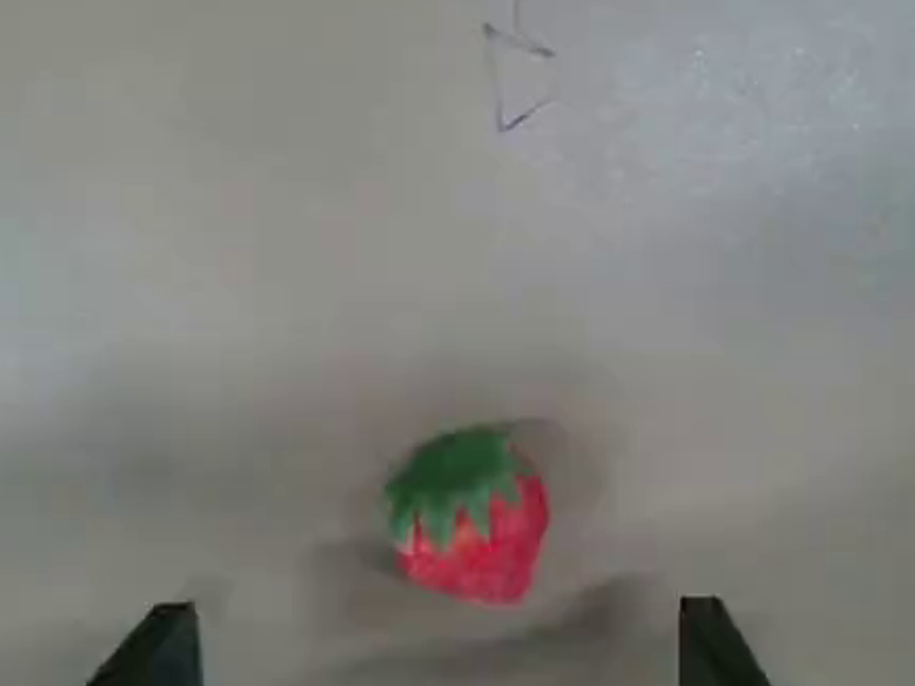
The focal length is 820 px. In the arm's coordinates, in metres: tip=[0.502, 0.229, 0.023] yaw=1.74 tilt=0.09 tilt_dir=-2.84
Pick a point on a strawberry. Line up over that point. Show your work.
Strawberry: pixel (469, 500)
Where the gripper would land: (447, 604)
Error right in the image ~ 0.005 m
Error up in the image ~ 0.022 m
Image right, in the arm's axes = (cos(yaw), sin(yaw)) = (cos(1.74), sin(1.74)) = (-0.168, 0.986)
Image up, in the arm's axes = (-sin(yaw), cos(yaw)) = (-0.986, -0.168)
Move = error right * image right + error up * image up = 0.005 * (-0.168, 0.986) + 0.022 * (-0.986, -0.168) = (-0.023, 0.001) m
New position = tip + move = (0.502, 0.229) + (-0.023, 0.001) = (0.479, 0.230) m
Distance to move = sqrt((-0.023)**2 + 0.001**2) = 0.023 m
Lined up before the move (within 0.02 m)? 0.023 >= 0.02, so no
